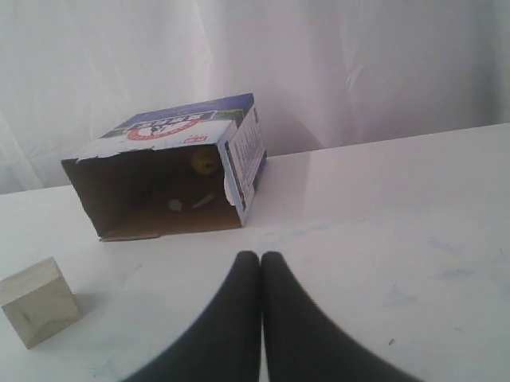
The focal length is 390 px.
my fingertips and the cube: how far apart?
413 mm.
